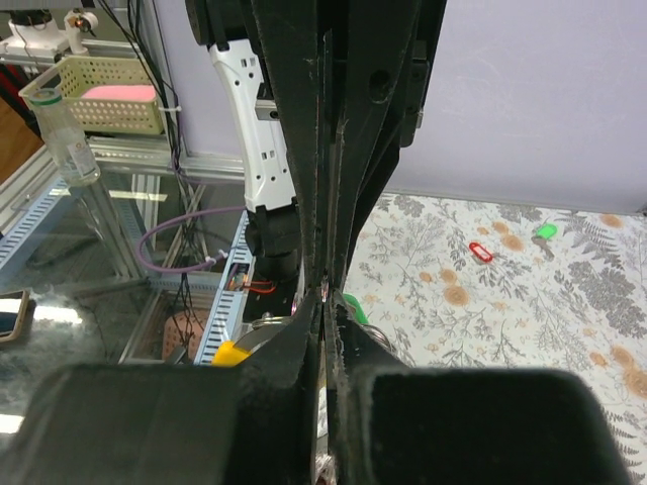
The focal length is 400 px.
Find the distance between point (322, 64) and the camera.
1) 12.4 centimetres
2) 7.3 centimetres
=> 1)
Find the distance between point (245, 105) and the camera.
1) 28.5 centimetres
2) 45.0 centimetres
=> 2)
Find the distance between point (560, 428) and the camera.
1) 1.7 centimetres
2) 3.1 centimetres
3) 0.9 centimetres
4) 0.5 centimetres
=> 2)
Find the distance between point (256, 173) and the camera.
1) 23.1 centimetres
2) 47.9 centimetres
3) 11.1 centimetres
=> 2)
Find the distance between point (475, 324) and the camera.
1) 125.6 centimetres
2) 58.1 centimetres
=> 2)
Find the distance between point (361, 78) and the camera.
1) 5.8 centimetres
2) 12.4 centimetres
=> 2)
